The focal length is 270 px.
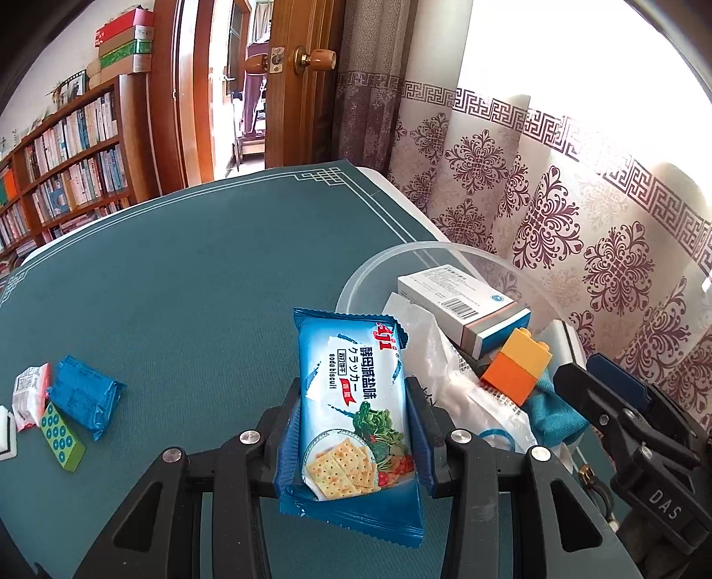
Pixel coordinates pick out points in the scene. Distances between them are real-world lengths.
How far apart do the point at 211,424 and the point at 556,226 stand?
390 millimetres

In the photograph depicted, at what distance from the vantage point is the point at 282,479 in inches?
2.73

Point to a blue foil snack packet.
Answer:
(84, 396)

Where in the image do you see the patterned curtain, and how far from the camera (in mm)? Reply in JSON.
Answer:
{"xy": [578, 214], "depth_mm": 224}

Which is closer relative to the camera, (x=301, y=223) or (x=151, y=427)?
(x=151, y=427)

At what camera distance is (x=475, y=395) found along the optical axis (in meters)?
0.14

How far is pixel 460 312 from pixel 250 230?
9.66 inches

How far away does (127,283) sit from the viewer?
0.22 m

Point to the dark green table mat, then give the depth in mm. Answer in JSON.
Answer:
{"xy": [177, 290], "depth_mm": 224}

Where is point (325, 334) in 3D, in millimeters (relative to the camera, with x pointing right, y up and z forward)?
(-15, -9, 122)

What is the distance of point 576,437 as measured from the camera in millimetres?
127

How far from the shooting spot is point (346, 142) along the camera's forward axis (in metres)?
0.70

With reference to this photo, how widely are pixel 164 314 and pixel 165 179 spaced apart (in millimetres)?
1208

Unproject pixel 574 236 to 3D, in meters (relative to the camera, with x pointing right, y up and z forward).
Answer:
(0.258, 0.092, 0.242)

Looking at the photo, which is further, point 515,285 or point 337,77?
point 337,77

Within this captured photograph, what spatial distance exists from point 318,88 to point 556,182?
0.64 meters

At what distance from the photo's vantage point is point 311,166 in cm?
43.5

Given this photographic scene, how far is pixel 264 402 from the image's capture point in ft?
0.56

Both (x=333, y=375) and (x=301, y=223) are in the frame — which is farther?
(x=301, y=223)

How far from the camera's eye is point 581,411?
93mm
